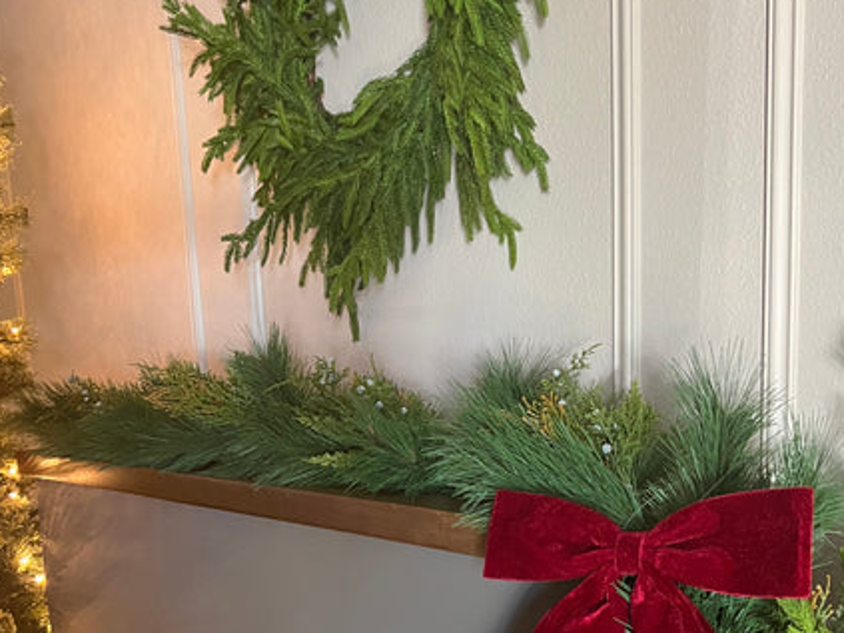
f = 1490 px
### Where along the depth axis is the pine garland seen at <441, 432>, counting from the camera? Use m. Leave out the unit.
1.50

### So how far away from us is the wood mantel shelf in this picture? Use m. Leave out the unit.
1.65

